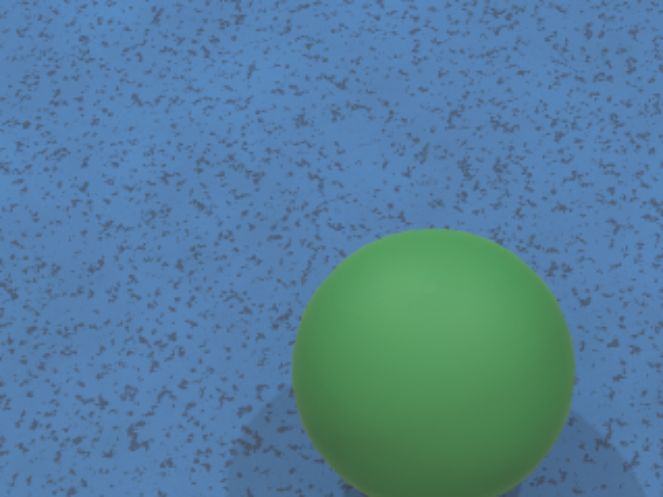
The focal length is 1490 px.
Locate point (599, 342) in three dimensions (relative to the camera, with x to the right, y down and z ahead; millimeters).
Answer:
(71, 25, 393)

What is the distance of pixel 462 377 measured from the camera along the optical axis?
319 mm

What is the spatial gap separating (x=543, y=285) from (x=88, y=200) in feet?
0.508

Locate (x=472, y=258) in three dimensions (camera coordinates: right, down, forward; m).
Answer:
(0.032, 0.002, 0.333)

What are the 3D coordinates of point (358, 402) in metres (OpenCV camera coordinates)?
(0.006, 0.034, 0.325)

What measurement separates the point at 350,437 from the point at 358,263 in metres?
0.040

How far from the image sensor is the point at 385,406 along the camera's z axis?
322mm

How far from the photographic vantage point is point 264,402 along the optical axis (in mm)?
390

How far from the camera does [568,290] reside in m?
0.404

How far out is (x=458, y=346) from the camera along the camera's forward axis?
0.320 m

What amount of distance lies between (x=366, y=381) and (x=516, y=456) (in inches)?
1.50

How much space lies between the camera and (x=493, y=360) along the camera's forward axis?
0.321 metres

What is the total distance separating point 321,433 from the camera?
0.337 m

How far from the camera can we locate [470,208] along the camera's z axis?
42.4cm

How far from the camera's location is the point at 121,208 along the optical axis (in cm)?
43.4
